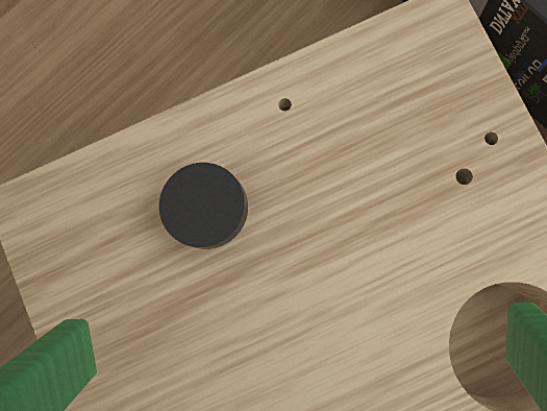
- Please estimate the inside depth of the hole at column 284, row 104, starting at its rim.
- about 0.8 cm
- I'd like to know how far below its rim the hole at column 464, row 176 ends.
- about 1.0 cm
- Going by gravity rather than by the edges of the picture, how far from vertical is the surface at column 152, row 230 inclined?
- about 90 deg
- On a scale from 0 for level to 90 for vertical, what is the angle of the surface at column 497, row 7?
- about 90 deg
